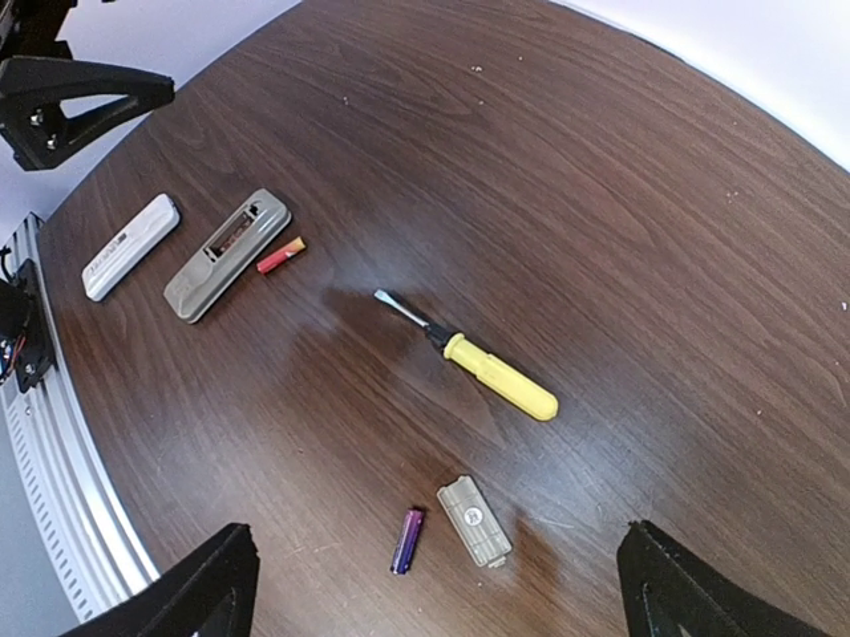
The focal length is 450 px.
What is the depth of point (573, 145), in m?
0.361
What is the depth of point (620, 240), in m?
0.319
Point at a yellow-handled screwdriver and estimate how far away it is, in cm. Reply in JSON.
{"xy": [500, 377], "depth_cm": 28.0}
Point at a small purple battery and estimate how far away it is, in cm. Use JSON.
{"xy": [405, 547], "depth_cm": 25.5}
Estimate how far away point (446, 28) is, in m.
0.459
